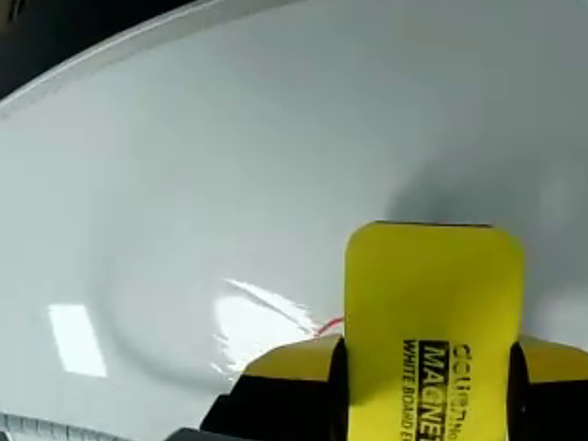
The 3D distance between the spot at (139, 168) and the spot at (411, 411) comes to 15.4 centimetres.
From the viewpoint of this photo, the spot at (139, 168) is 18.2 centimetres away.
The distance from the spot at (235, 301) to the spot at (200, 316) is 2.1 centimetres.
